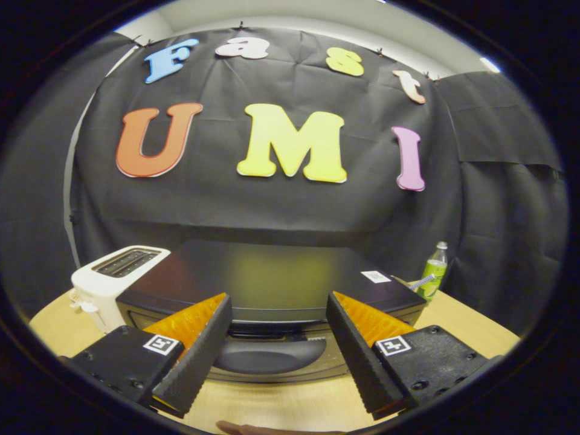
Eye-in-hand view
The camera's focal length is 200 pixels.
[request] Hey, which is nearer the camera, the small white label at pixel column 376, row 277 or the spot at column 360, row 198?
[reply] the small white label at pixel column 376, row 277
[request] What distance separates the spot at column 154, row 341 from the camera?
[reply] around 2.2 in
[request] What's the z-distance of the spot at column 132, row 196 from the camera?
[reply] around 18.3 in
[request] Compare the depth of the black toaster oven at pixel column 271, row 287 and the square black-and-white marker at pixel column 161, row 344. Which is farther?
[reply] the black toaster oven
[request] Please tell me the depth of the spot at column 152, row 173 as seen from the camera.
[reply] around 18.8 in
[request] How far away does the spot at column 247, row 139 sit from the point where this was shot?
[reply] around 21.7 in
